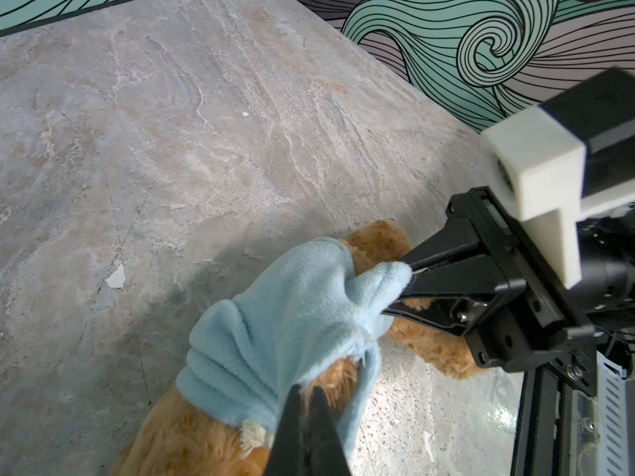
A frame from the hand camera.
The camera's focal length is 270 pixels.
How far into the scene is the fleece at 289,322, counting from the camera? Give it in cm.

The camera is 14.5 centimeters from the fleece at 289,322.

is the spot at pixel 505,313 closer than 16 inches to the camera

yes

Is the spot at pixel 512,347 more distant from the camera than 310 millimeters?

no

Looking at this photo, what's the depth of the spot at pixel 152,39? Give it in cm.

It's 37.2 centimeters away.

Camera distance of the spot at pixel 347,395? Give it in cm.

That's 12.1 centimeters.

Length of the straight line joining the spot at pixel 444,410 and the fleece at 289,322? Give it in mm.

My estimate is 222 millimeters.

